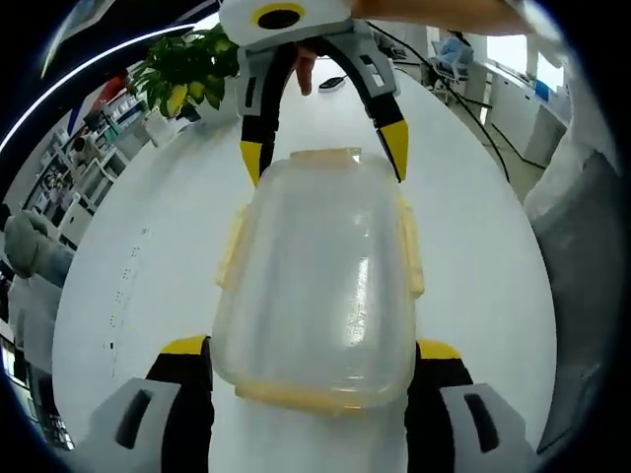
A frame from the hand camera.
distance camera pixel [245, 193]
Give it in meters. About 0.269 meters
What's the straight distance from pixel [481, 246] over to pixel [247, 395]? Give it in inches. About 9.2 inches
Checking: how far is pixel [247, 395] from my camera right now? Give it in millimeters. About 76 millimeters
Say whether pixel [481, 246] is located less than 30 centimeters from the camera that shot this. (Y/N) Y
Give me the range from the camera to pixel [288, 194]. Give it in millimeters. About 137 millimeters
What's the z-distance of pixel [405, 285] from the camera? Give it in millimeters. About 93 millimeters
